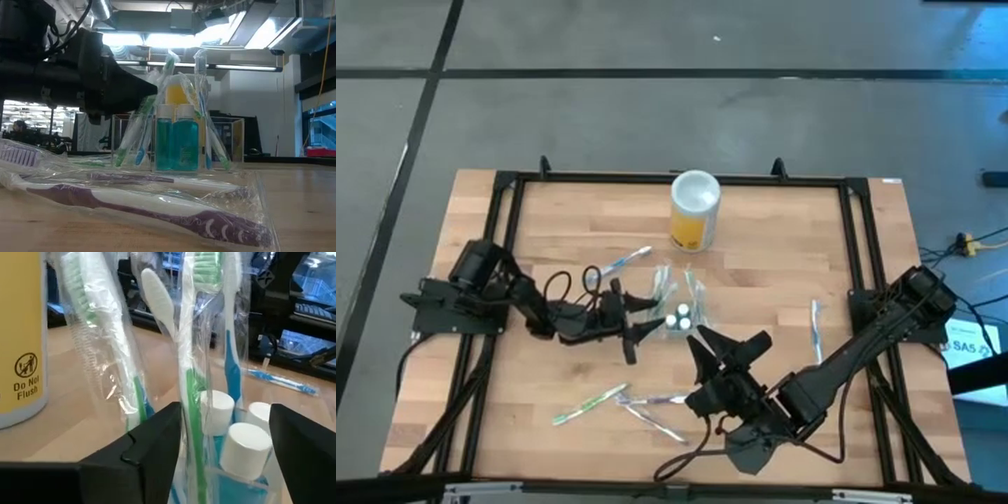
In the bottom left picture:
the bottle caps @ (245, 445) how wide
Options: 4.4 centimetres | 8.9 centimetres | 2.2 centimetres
2.2 centimetres
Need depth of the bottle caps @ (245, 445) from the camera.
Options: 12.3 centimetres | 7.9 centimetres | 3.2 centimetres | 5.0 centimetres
12.3 centimetres
